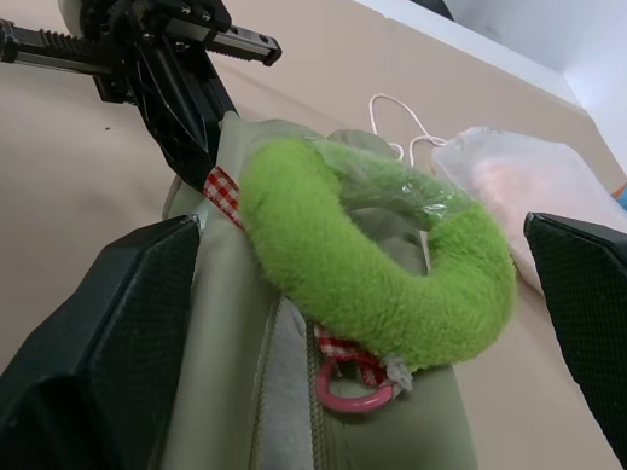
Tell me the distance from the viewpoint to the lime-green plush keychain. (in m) 0.10 m
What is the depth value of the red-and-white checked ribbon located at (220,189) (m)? 0.12 m
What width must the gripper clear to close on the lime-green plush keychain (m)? 0.07 m
